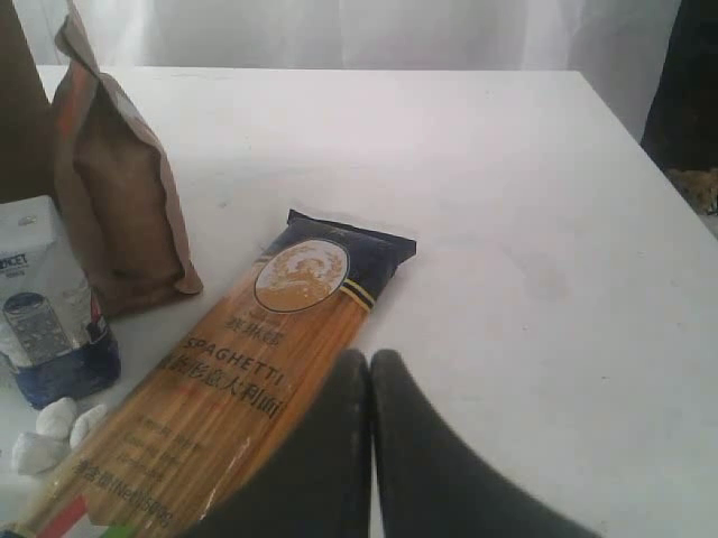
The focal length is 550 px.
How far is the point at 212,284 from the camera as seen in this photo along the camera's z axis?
0.384 metres

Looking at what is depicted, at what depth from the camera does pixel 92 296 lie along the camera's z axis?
28.8 cm

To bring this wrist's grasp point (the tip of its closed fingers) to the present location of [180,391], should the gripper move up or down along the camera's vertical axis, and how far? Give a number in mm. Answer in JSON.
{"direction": "down", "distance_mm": 40}

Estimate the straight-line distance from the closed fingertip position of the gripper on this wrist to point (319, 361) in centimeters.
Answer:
18.6

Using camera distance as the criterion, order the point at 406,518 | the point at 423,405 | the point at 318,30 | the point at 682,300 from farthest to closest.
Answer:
1. the point at 318,30
2. the point at 682,300
3. the point at 423,405
4. the point at 406,518

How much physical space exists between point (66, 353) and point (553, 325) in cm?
28.2

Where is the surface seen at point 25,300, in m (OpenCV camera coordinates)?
(-0.154, 0.026, 0.259)

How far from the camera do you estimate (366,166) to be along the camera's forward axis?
0.516 metres

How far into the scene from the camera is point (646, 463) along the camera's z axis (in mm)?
277

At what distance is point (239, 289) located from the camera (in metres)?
0.341

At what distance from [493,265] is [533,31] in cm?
47.2

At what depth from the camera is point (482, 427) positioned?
294 millimetres

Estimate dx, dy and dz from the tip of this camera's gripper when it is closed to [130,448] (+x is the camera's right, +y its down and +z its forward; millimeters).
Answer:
(-105, 59, 133)

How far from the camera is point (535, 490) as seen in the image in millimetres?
266

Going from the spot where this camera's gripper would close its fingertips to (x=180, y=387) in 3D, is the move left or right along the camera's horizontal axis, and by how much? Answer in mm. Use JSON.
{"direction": "left", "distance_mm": 91}

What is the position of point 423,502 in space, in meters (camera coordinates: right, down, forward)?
(0.008, 0.030, 0.064)

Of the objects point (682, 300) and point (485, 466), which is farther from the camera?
point (682, 300)

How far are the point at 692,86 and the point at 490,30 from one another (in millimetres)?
766

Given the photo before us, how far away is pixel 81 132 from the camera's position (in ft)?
0.904

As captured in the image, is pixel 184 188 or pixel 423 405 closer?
pixel 423 405

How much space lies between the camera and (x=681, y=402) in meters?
0.307

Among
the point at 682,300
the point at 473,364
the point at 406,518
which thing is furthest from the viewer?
the point at 682,300

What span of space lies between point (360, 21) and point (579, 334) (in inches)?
21.54

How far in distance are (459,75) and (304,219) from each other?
0.387 meters

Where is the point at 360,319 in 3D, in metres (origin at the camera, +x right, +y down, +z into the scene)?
(0.002, 0.046, 0.337)

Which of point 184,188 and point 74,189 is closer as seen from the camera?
point 74,189

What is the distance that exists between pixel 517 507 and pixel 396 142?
0.507m
